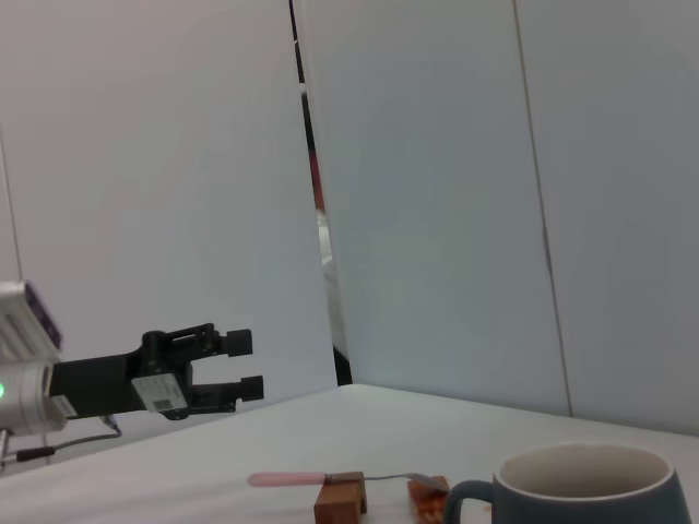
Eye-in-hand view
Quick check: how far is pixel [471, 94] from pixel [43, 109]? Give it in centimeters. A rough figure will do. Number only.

50

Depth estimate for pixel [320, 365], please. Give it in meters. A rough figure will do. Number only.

0.97

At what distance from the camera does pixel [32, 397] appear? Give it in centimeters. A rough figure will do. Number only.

48

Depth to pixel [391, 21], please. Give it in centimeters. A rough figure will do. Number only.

84

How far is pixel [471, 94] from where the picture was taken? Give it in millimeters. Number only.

749

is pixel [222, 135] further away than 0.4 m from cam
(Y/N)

Y

